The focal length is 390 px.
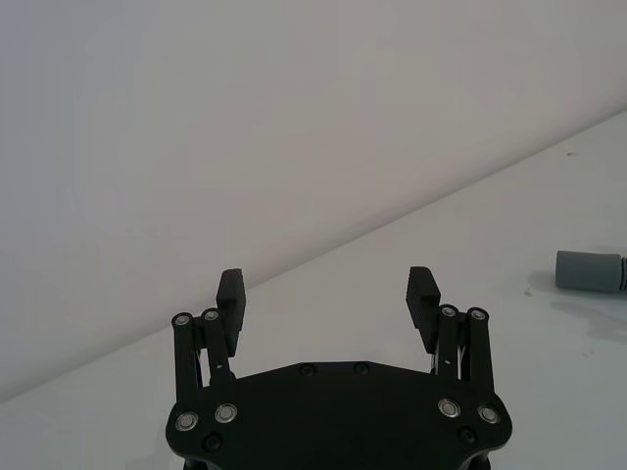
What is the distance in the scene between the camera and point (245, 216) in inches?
15.77

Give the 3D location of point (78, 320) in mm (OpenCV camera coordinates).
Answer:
(-228, 82, 372)

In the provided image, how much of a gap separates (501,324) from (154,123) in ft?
1.081

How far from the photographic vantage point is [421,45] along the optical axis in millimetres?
416

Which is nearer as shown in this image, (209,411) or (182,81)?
(209,411)

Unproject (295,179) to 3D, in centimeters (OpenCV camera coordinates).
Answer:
(-1.8, -6.0, 40.9)

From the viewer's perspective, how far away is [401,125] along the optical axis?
446 millimetres

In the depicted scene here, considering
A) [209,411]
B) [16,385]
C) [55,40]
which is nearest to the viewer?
[209,411]

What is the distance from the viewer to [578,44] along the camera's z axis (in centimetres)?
52.6

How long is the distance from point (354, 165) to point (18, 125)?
0.308 metres

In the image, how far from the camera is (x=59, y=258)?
1.117ft

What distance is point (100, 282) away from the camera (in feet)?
1.197

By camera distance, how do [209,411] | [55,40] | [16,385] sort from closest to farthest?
[209,411] < [55,40] < [16,385]

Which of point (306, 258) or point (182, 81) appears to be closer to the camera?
point (182, 81)

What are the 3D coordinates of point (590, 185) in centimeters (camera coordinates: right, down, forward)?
(33.0, -6.1, 45.4)

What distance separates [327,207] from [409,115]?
0.142 metres

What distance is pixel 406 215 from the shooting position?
491 mm

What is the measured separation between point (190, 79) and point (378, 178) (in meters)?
0.238

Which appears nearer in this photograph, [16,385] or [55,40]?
[55,40]

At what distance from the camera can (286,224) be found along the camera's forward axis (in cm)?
42.7

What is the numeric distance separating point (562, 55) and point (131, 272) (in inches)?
23.91

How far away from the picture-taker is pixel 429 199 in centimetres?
51.7

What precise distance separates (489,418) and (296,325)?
0.888ft
